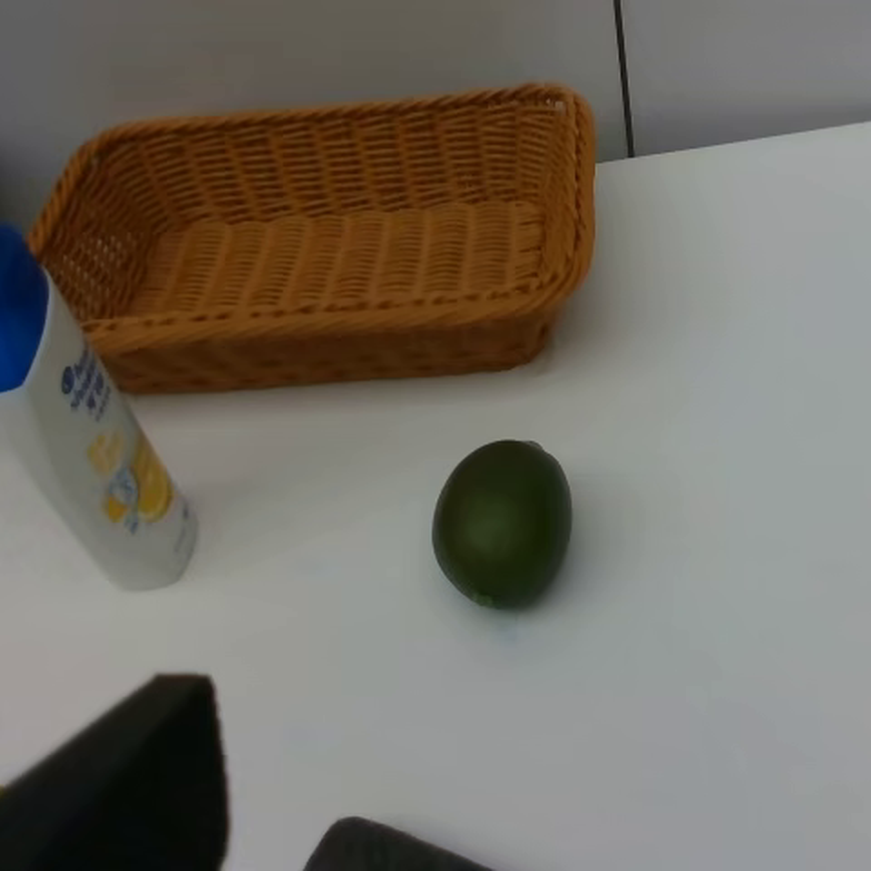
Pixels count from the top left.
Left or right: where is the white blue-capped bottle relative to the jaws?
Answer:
left
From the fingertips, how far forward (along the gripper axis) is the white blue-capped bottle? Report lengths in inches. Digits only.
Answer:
11.5
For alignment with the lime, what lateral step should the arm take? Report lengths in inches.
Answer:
left: 0.9
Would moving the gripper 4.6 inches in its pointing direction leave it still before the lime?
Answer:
Yes.
